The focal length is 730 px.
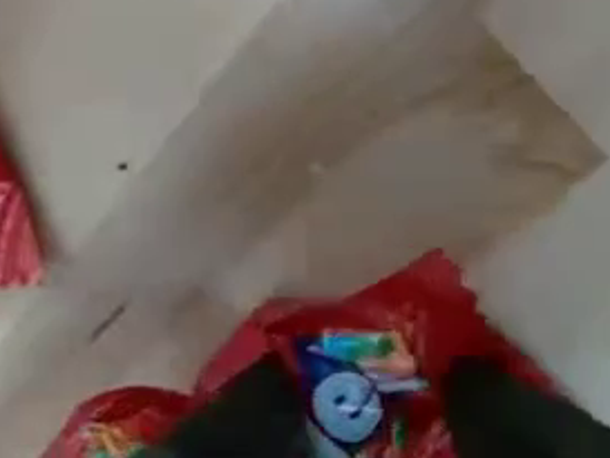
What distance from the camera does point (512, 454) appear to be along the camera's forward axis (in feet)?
0.273

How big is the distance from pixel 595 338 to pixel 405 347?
32mm

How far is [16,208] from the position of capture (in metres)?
0.114

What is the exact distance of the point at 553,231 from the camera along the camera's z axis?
10.8 centimetres

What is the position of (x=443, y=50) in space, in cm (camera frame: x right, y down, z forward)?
(1.9, -2.5, 10.2)

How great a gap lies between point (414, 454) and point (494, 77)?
0.055 metres

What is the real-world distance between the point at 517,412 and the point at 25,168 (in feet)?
0.286

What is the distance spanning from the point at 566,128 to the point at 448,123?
1.6 centimetres

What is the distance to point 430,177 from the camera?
109mm

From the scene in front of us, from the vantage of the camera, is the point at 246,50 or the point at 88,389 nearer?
the point at 246,50

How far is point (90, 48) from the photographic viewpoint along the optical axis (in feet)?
0.374

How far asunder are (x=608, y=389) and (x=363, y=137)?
57mm

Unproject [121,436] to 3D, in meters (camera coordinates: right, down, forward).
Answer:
(-0.028, 0.032, 0.110)

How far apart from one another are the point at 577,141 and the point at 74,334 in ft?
0.314

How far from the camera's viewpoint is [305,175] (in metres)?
0.114

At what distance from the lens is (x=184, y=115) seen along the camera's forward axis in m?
0.115

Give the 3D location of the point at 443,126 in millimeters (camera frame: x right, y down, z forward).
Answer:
(20, -15, 106)

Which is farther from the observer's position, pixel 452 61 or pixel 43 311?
pixel 43 311

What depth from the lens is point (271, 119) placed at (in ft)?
0.368

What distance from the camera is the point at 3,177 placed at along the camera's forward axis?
11.2 centimetres
